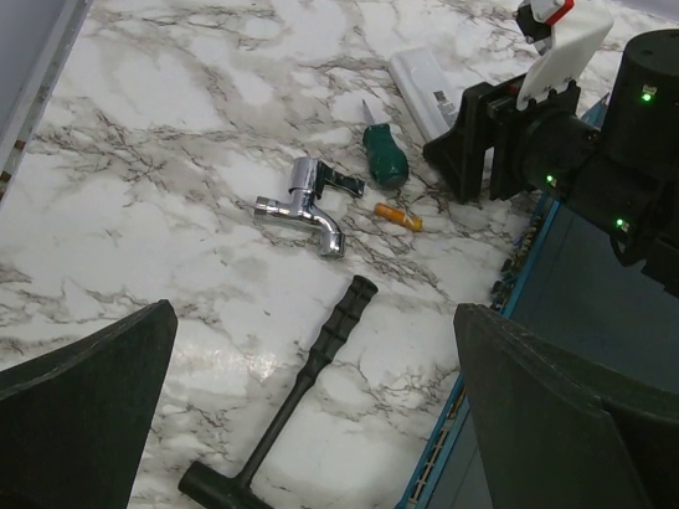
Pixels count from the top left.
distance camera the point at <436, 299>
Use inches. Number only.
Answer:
16.6
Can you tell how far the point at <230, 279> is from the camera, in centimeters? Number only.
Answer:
39.2
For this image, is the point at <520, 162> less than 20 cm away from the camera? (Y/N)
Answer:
N
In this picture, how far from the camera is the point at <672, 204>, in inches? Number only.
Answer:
11.2
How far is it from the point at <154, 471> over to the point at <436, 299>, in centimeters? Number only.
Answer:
25.6
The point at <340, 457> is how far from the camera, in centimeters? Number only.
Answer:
36.5
